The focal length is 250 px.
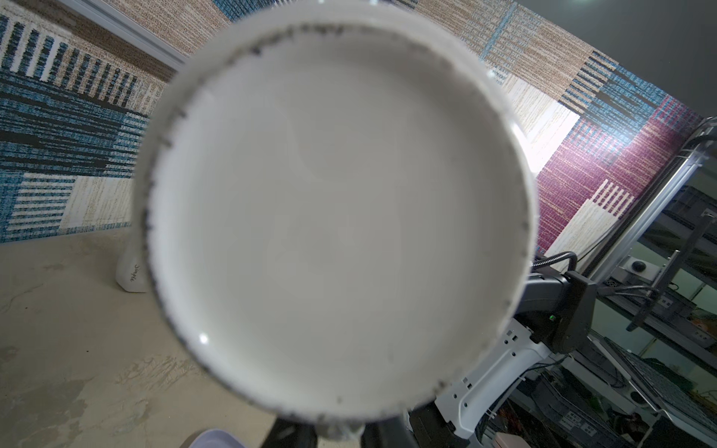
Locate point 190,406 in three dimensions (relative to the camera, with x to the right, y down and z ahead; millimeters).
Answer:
(-221, 257, 362)

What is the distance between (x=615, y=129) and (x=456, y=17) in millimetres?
474

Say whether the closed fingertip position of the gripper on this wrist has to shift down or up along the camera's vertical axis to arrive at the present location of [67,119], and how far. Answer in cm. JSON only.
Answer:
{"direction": "up", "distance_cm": 20.1}

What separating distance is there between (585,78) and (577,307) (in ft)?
1.93

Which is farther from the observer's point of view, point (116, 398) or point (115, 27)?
point (115, 27)

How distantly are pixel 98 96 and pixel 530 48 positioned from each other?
0.94 m

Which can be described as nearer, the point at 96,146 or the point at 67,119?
the point at 67,119

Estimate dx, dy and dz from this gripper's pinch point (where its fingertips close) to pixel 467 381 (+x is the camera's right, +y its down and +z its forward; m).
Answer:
(0.202, 0.201, 0.314)

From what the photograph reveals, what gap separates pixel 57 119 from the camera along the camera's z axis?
404 mm

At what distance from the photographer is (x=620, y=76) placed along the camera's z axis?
609 millimetres

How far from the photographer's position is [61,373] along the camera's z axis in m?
0.31

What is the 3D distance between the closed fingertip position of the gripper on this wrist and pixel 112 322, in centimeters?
48.5

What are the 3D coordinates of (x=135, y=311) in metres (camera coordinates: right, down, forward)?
(-0.358, 0.155, 0.432)

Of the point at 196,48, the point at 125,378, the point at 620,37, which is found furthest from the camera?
the point at 620,37

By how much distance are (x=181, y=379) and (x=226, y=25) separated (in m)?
0.66

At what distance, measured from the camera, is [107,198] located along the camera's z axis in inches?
21.43

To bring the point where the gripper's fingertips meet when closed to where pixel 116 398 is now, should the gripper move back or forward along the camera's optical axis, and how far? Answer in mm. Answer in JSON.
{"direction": "forward", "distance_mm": 229}

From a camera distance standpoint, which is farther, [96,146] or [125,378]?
[96,146]

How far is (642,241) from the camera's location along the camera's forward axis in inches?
24.23

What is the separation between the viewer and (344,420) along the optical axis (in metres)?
0.06

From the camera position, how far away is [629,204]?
2.077ft

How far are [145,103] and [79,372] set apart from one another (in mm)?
450

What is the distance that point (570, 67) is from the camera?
2.043 ft

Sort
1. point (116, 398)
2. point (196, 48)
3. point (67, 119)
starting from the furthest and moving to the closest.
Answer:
point (196, 48) > point (67, 119) > point (116, 398)

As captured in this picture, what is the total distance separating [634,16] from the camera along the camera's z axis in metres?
0.59

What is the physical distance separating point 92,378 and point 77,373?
0.059ft

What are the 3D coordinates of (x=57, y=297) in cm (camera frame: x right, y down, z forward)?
(-43.3, 11.6, 37.9)
